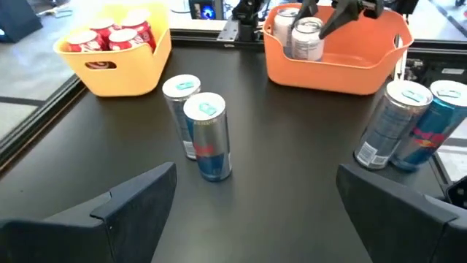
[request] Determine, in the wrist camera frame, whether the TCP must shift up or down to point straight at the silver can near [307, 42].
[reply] Up.
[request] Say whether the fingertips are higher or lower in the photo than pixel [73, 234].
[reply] Higher.
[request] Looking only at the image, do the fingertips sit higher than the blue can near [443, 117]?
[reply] No.
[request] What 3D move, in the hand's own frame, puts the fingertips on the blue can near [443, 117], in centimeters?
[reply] 24.6 centimeters to the right, 2.4 centimeters down, 18.3 centimeters forward.
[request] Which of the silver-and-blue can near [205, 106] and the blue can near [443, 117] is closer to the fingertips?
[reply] The silver-and-blue can.
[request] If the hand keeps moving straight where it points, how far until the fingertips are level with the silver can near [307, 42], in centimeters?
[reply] Around 39.2 centimeters.
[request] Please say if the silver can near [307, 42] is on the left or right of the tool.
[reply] Right.
